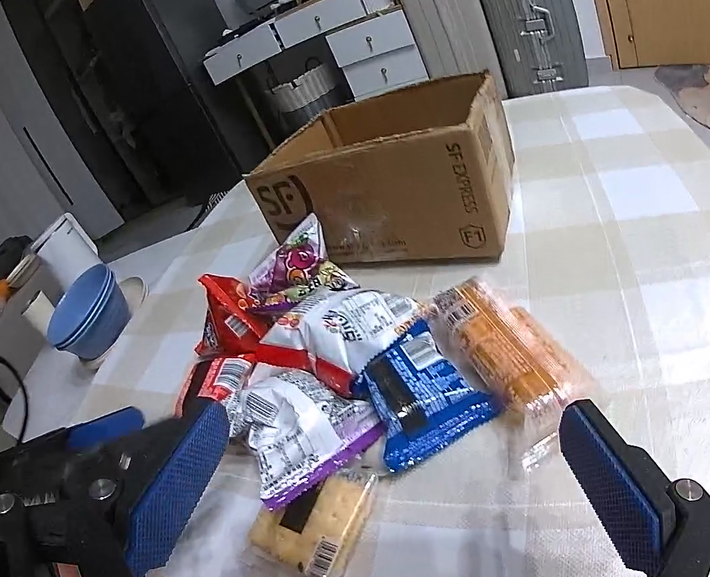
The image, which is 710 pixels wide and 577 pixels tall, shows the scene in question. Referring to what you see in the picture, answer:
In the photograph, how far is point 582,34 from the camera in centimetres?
172.1

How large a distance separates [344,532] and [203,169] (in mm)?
2591

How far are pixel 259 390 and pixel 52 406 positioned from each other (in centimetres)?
73.4

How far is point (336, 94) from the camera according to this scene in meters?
2.032

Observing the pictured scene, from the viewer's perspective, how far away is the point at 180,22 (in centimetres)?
184.4

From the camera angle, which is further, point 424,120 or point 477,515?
point 424,120

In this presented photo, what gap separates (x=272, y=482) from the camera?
0.209 m

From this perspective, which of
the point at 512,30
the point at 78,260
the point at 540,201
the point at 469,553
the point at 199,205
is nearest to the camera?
the point at 469,553

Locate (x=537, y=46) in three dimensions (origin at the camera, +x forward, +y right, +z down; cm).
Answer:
(145.1, 78.6, -108.7)

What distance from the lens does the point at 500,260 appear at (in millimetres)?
321

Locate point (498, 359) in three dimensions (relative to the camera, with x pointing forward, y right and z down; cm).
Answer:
(21.6, 8.0, 4.0)

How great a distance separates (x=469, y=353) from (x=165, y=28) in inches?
96.27

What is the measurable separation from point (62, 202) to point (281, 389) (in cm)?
395.9

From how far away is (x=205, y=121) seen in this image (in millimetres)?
2145

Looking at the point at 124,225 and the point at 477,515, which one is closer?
the point at 477,515

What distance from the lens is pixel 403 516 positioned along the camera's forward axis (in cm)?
20.2

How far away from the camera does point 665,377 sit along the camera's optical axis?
0.188m

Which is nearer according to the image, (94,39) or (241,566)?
(241,566)

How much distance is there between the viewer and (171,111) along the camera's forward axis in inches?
84.91

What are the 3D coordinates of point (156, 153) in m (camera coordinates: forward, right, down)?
(2.461, -1.378, -0.916)

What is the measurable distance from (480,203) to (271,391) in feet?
0.645

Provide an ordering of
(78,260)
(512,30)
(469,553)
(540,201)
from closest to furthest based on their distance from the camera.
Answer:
(469,553) < (540,201) < (78,260) < (512,30)

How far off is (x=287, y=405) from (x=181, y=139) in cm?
253.0
